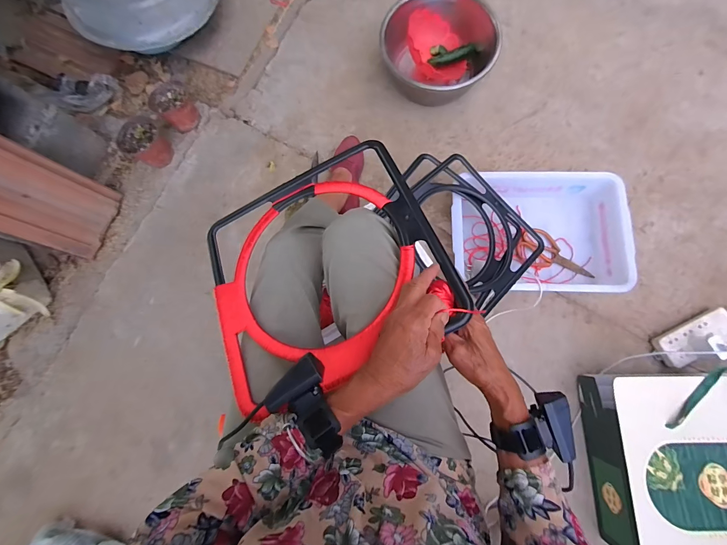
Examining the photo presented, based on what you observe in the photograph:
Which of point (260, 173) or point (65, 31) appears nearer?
point (260, 173)

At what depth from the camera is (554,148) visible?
952 mm

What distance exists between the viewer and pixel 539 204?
0.907 meters

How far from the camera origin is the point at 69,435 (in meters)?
0.886

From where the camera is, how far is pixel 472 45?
3.180 feet

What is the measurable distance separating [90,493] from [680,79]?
2019mm

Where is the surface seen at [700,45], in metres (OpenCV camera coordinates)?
(1.011, -0.682, 0.996)

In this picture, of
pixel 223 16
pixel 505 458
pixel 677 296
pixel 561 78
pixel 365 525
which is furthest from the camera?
pixel 223 16

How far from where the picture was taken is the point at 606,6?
1.029 meters

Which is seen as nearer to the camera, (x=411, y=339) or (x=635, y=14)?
(x=411, y=339)

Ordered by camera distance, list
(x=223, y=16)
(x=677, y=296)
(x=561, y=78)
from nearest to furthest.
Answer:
(x=677, y=296) < (x=561, y=78) < (x=223, y=16)

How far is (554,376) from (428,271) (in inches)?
25.47

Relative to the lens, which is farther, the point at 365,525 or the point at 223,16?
the point at 223,16

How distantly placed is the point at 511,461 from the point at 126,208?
1.153 m

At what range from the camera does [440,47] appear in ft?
3.281

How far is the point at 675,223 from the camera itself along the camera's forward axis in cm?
90.7

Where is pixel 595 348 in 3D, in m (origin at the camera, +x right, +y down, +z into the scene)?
(0.587, 0.191, 0.839)

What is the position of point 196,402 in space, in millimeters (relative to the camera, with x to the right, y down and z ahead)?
(-444, 346, 882)

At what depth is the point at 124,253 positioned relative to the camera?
3.171 feet

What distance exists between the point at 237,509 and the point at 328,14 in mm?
1284

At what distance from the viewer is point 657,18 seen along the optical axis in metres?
1.027

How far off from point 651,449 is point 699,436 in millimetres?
116

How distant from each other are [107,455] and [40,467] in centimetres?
19.9
